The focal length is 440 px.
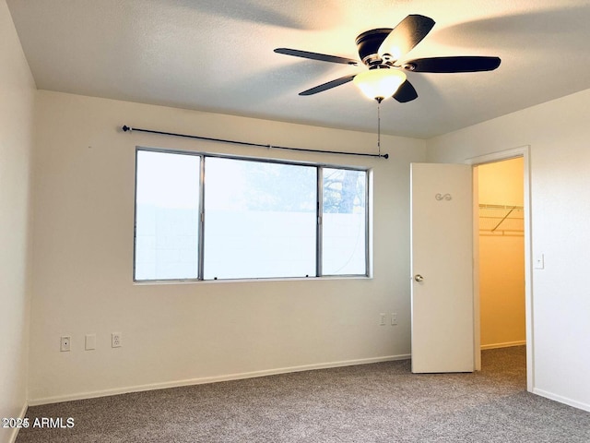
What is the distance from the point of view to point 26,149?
292cm

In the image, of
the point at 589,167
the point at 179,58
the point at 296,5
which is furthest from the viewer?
the point at 589,167

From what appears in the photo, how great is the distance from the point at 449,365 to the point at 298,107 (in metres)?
2.75

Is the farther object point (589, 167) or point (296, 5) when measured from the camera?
point (589, 167)

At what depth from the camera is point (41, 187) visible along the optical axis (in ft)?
10.9

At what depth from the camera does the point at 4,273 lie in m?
2.26

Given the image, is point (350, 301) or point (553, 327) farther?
point (350, 301)

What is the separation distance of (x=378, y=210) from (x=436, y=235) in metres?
0.67

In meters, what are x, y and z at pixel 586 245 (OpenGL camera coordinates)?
(2.14, -0.18, -3.22)

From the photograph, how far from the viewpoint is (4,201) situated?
225cm

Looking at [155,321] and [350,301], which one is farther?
[350,301]

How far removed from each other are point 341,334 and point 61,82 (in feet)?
10.7

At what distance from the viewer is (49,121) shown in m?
3.36

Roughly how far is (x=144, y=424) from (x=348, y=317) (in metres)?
2.18

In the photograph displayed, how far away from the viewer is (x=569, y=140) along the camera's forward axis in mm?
3379

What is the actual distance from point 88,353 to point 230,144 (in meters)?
2.08

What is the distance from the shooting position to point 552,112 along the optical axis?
11.5 feet

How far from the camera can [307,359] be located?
4.20 metres

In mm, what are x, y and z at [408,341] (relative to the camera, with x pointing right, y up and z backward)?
(1214, -1273, -4680)

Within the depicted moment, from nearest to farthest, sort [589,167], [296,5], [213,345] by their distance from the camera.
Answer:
[296,5] → [589,167] → [213,345]

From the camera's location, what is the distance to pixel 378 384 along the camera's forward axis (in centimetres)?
376

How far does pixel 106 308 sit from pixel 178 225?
0.89 meters

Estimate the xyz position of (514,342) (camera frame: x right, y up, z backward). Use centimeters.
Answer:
(260, -143, -519)
